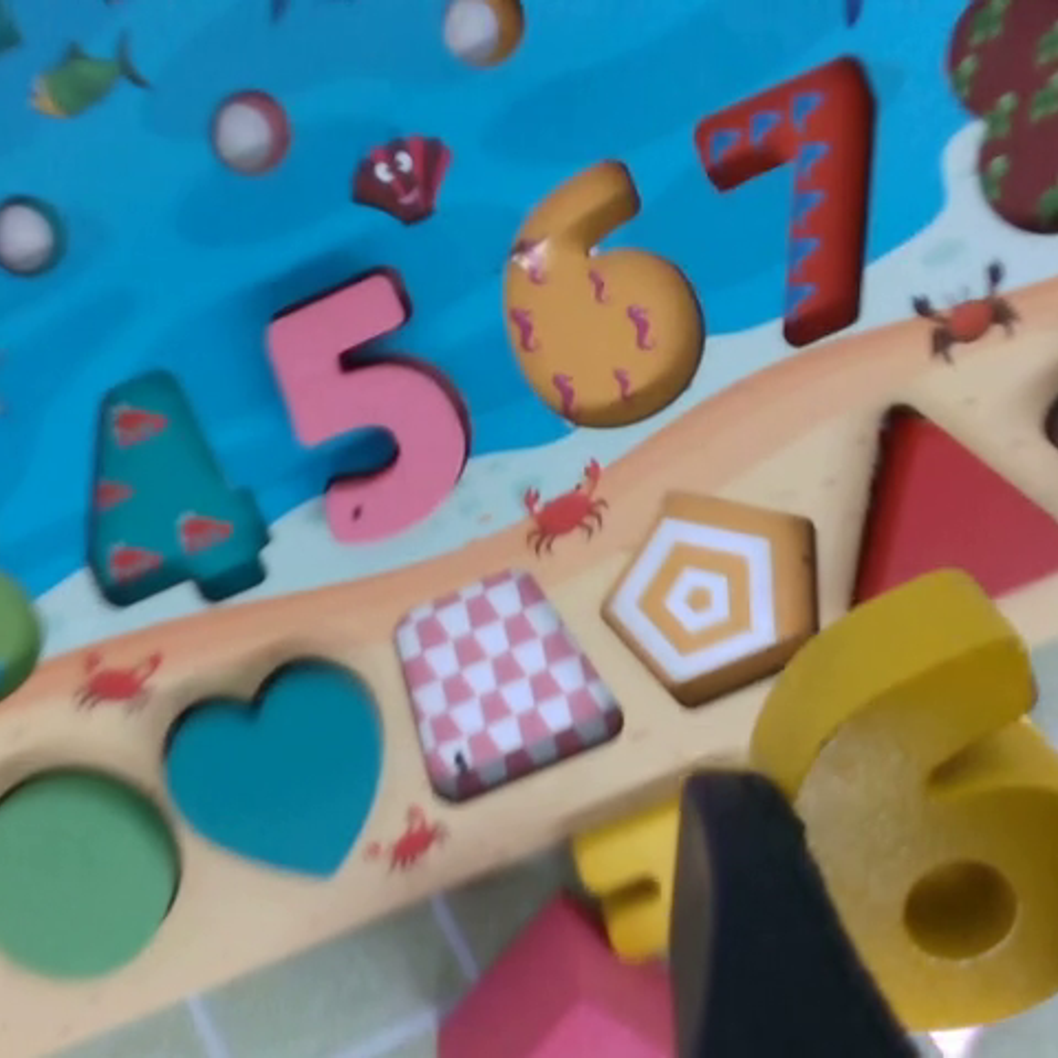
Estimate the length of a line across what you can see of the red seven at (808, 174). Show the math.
Physical size: about 3.3 cm
Endpoints: (770, 89), (861, 288)
Size in the image = sqrt((861 - 770)^2 + (288 - 89)^2) = 219 px
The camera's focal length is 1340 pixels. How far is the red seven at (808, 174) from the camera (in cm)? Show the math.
Distance = focal length * physical size / size in the image = 1340 * 3.3 / 219 = 20.2 cm
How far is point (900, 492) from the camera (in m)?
0.212
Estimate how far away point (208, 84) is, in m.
0.199
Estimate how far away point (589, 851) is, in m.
0.224
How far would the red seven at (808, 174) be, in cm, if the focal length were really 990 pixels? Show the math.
Distance = focal length * physical size / size in the image = 990 * 3.3 / 219 = 14.9 cm
